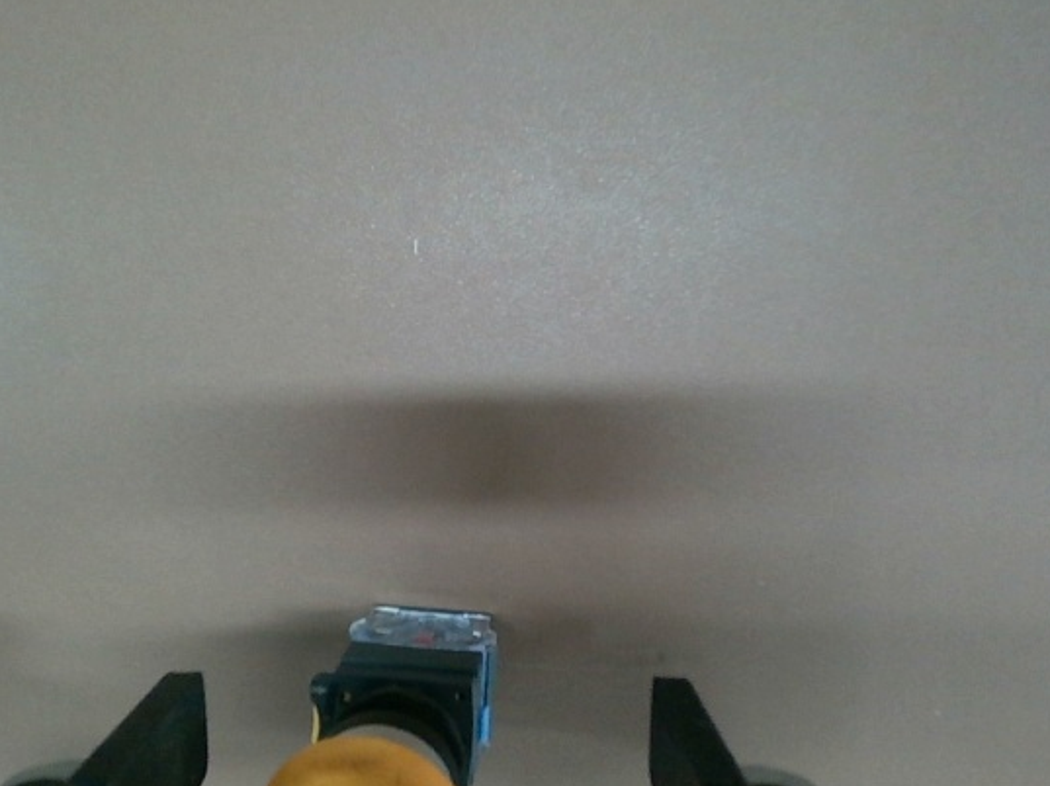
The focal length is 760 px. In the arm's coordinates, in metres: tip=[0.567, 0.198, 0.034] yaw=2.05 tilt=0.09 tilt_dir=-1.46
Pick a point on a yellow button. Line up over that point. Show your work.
Yellow button: at (386, 761)
Spot straight below the gripper: (436, 696)
Error right in the picture ≈ -0.004 m
Error up in the picture ≈ 0.002 m
Picture right, in the arm's axes = (cos(yaw), sin(yaw)) = (cos(2.05), sin(2.05)) = (-0.461, 0.887)
Picture up, in the arm's axes = (-sin(yaw), cos(yaw)) = (-0.887, -0.461)
Move = error right × picture right + error up × picture up = -0.004 × (-0.461, 0.887) + 0.002 × (-0.887, -0.461) = (0.000, -0.004) m
Target = tip + move = (0.567, 0.198) + (0.000, -0.004) = (0.567, 0.194) m
Length of the move = √(0.000² + (-0.004)²) = 0.004 m
Lined up before the move (within 0.02 m)? 0.004 < 0.02, so yes
